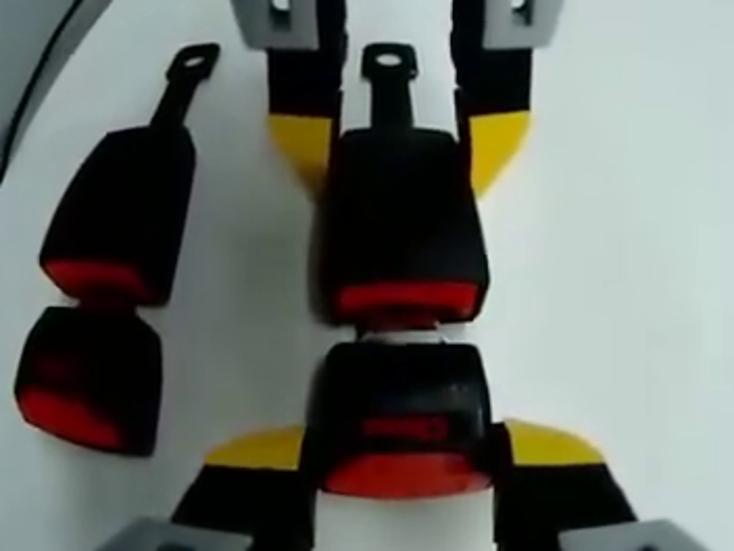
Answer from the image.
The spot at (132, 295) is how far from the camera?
That's 5.5 inches.
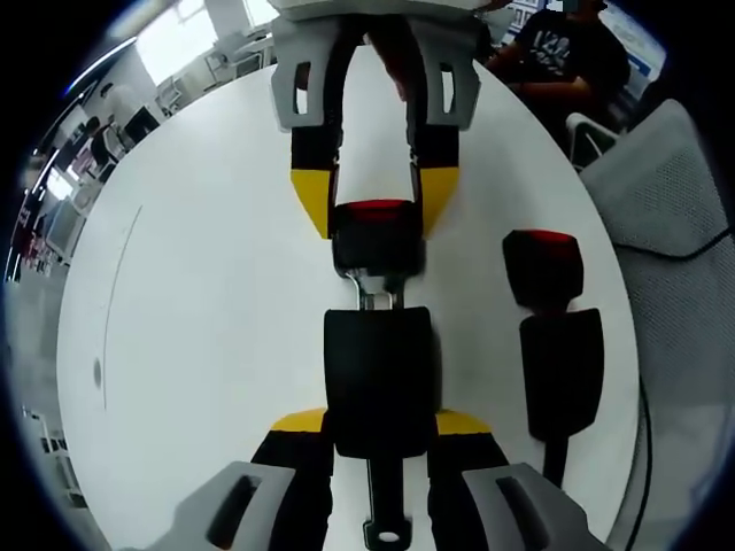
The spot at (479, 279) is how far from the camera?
That's 5.7 inches.
